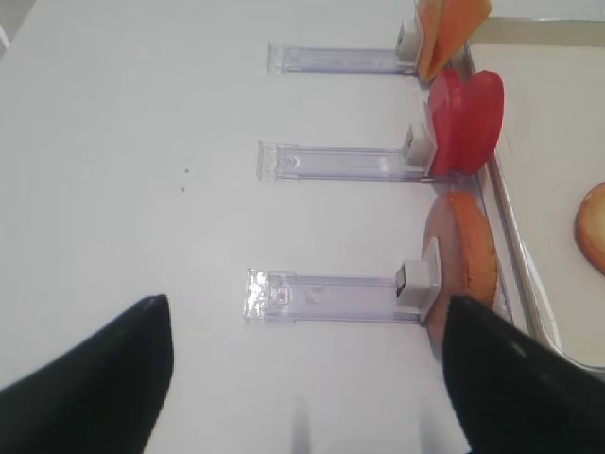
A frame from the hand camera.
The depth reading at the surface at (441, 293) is 28.0 centimeters.
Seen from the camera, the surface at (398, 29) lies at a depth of 51.4 centimeters.
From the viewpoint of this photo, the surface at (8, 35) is 51.3 centimeters away.
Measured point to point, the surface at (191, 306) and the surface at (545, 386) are 29.1 centimeters apart.
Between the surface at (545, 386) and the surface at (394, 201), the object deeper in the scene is the surface at (394, 201).
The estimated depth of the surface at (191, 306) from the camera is 33.7 centimeters.
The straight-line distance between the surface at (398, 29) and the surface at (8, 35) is 43.0 centimeters.
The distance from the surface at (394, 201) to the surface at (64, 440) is 33.7 centimeters.
